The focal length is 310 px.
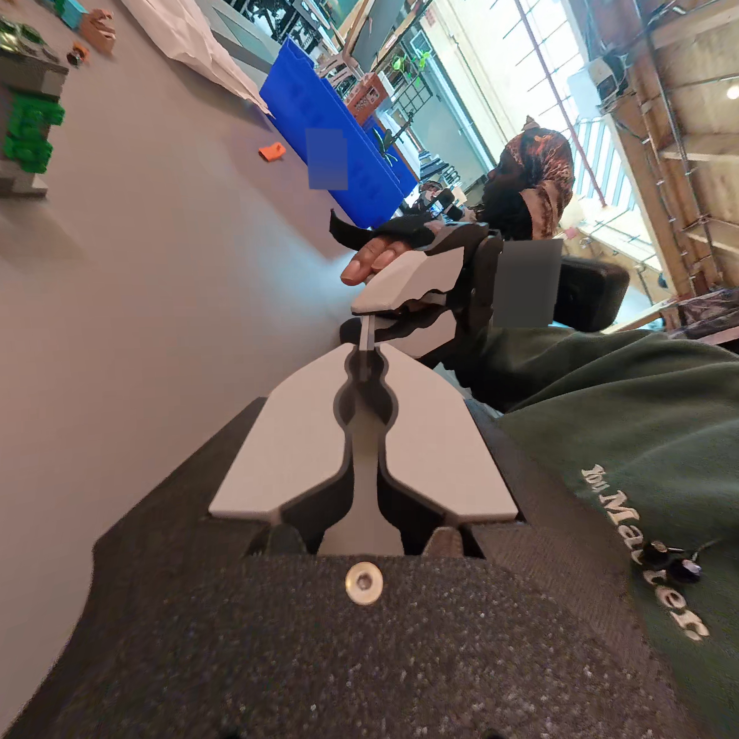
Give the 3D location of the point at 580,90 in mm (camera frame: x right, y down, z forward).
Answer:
(2433, -3218, 3573)

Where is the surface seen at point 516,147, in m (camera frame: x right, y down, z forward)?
(0.454, -0.685, 0.958)

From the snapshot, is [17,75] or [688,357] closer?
[17,75]

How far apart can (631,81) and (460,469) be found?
5.486 m

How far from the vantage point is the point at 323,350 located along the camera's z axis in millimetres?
298

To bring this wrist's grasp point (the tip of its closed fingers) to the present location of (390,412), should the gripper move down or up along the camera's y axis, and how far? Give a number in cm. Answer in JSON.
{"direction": "down", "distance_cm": 2.2}

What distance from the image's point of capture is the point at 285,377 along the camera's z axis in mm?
239

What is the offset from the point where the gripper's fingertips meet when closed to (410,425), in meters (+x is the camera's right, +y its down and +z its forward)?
(0.012, 0.025, -0.059)

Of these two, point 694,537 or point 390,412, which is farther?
point 694,537

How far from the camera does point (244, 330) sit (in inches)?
9.04

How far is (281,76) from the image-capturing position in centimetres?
47.9

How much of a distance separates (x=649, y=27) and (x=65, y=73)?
17.780 ft

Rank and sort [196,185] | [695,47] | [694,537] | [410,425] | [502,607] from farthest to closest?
[695,47] → [196,185] → [694,537] → [410,425] → [502,607]

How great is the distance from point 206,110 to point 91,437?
40.4cm

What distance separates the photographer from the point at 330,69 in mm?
853

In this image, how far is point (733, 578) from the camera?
0.570ft

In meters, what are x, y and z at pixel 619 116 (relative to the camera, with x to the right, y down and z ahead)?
(2.945, -2.972, 3.647)

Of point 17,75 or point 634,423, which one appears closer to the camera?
point 17,75

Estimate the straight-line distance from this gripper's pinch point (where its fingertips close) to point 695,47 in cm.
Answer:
536.0

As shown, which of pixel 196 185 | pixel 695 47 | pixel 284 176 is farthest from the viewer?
pixel 695 47

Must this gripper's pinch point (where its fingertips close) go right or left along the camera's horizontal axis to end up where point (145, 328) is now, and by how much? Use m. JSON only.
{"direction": "left", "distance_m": 0.123}

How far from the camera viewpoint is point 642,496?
0.220m

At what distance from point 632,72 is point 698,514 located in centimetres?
537.9

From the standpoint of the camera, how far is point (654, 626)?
0.571 feet

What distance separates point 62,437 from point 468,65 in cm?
680.2

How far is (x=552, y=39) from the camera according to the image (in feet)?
13.813

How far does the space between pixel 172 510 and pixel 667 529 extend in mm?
279
